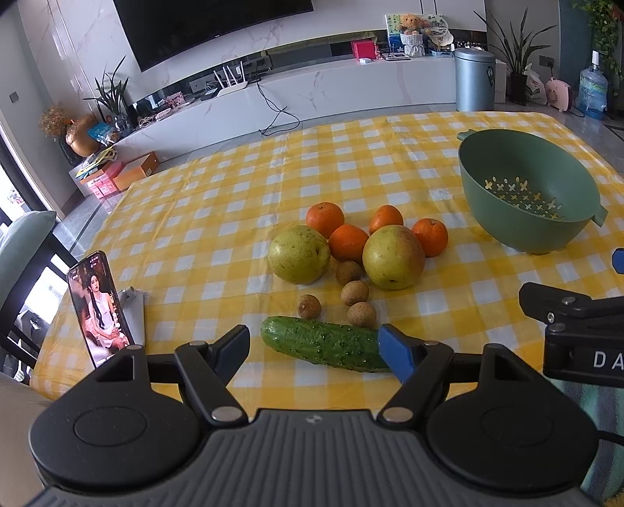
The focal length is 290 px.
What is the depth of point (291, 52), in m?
1.576
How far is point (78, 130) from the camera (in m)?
1.551
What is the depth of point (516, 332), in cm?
22.9
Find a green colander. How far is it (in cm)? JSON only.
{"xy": [527, 190], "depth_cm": 34.2}
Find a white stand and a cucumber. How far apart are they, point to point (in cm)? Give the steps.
White stand: at (131, 298), depth ≈ 36.3 cm
Cucumber: at (336, 345), depth ≈ 23.4 cm
Offset across the image ≈ 28.6 cm
Depth offset = 36.3 − 23.4 = 12.9 cm
Distance = √(offset across the image² + depth offset²) = √(28.6² + 12.9²) = 31.4 cm
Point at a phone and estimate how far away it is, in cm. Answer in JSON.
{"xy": [102, 323], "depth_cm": 27.6}
